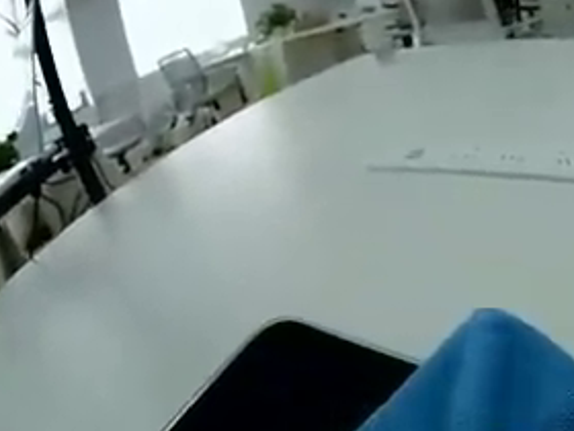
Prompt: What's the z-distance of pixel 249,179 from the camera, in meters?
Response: 0.440 meters

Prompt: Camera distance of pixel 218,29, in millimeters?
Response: 4880 millimeters

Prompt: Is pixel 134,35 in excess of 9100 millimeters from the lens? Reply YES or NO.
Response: NO

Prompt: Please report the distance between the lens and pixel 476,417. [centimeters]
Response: 10.3 centimeters

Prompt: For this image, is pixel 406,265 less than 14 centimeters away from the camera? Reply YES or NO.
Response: NO

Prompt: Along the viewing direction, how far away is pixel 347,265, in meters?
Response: 0.243 meters

